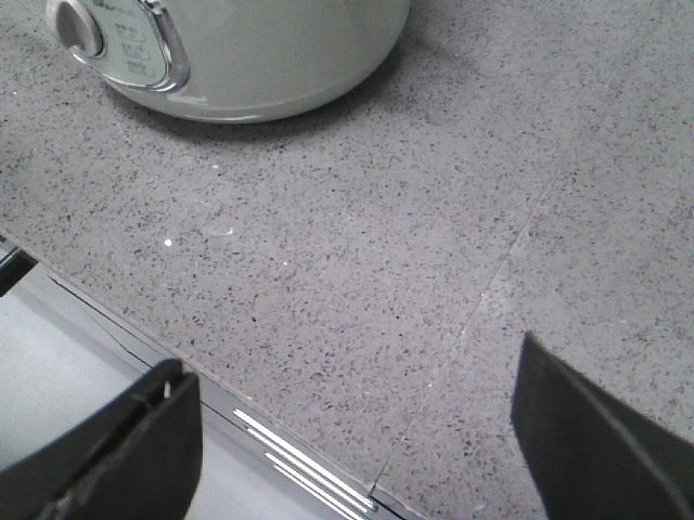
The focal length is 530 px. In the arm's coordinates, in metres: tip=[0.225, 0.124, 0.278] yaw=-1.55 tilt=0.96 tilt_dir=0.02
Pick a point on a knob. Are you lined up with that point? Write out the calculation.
Knob: pixel (68, 16)
Where the gripper would land if lowered vertically: (359, 513)
Offset right in the picture ~ -0.153 m
Offset up in the picture ~ 0.233 m
Picture right, in the arm's axes = (cos(yaw), sin(yaw)) = (cos(-1.55), sin(-1.55)) = (0.021, -1.000)
Picture up, in the arm's axes = (-sin(yaw), cos(yaw)) = (1.000, 0.021)
Move = offset right * picture right + offset up * picture up = -0.153 * (0.021, -1.000) + 0.233 * (1.000, 0.021) = (0.230, 0.158) m
Goal = tip + move = (0.225, 0.124) + (0.230, 0.158) = (0.455, 0.282) m
Length of the move = sqrt(0.230**2 + 0.158**2) = 0.279 m
Lined up (within 0.02 m)? 0.279 >= 0.02, so no
